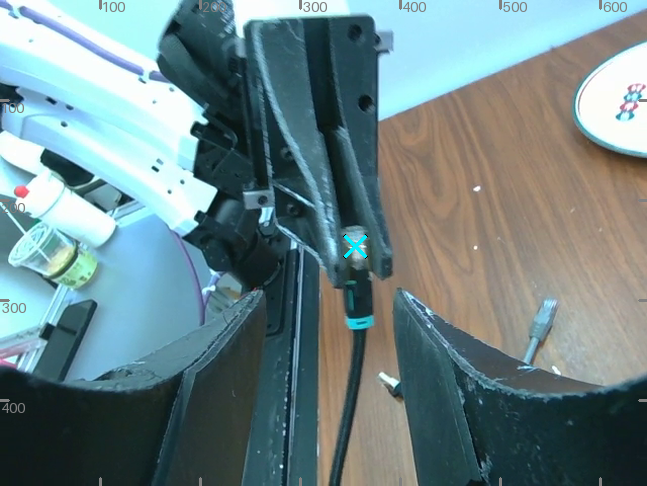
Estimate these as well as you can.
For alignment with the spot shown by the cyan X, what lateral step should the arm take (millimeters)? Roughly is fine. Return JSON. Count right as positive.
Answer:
{"right_mm": 11}
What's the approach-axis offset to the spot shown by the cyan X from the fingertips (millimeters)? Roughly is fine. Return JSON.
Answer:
{"result_mm": 20}
